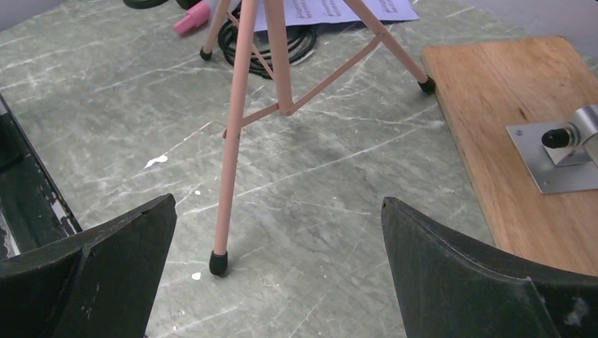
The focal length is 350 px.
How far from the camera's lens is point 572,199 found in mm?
401

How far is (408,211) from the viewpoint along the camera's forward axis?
4.73 inches

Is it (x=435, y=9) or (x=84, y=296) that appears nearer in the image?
(x=84, y=296)

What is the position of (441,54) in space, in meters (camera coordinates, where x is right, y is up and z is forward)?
(0.218, 0.177, 0.541)

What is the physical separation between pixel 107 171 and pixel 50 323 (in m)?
0.451

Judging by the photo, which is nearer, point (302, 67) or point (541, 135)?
point (541, 135)

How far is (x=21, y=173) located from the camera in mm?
474

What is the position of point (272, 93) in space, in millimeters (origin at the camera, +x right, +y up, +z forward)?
(-41, 116, 533)

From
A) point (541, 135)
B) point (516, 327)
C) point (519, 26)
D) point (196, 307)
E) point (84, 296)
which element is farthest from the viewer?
point (519, 26)

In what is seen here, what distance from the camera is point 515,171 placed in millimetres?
424

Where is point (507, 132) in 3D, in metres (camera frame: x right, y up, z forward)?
(0.266, 0.046, 0.455)

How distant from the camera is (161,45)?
2.011 feet

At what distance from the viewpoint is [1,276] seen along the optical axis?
0.063m

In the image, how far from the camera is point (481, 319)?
2.87 inches

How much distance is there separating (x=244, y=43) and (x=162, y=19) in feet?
1.495

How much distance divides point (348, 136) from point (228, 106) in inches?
7.29

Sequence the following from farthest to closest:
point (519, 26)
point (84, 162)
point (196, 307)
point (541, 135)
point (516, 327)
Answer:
point (519, 26) > point (84, 162) > point (541, 135) > point (196, 307) > point (516, 327)

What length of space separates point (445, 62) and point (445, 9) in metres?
0.160

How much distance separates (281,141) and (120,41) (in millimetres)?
390

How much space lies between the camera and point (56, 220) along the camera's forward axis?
43.4 centimetres

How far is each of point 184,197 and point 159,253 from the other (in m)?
0.324

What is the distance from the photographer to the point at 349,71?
0.550 meters

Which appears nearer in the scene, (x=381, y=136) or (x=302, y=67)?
(x=381, y=136)
